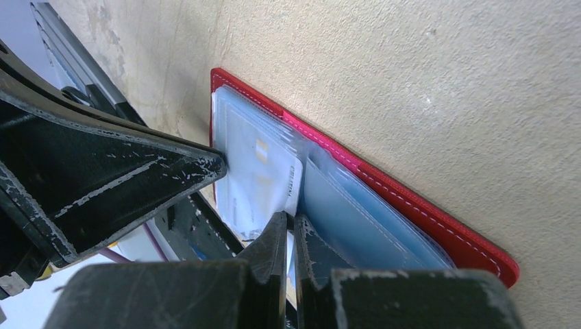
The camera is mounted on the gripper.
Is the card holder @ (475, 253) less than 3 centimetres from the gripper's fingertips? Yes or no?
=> no
